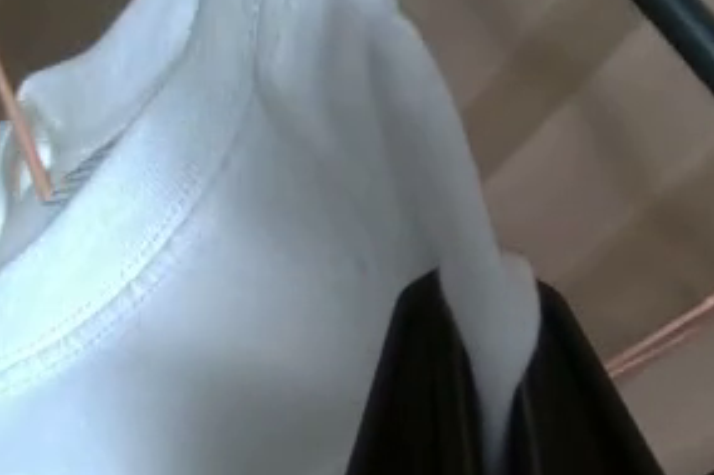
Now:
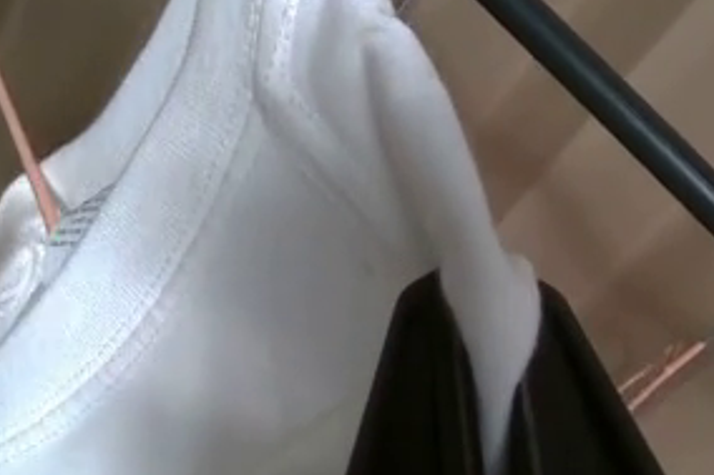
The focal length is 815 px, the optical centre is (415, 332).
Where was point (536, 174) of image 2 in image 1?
[578, 83]
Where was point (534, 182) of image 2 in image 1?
[574, 91]
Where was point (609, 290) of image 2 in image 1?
[647, 214]
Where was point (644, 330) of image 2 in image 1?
[681, 260]
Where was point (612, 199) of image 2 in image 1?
[657, 118]
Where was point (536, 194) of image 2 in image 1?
[576, 106]
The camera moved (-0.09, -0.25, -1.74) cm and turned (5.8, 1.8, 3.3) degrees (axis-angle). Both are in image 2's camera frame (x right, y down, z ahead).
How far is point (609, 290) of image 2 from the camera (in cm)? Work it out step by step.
Same point in image 1: (647, 214)
Lens distortion: small
Without the rotation = (647, 214) rotated by (-5.8, -1.8, -3.3) degrees = (613, 286)
Shift in x = 613 - 609 = 4 px, too small to triangulate
Depth by eye ≈ 68.5 cm
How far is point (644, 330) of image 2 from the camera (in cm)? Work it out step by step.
Same point in image 1: (681, 260)
Lens distortion: small
Without the rotation = (681, 260) rotated by (-5.8, -1.8, -3.3) degrees = (650, 329)
Shift in x = 650 - 644 = 6 px, too small to triangulate
Depth by eye ≈ 68.5 cm
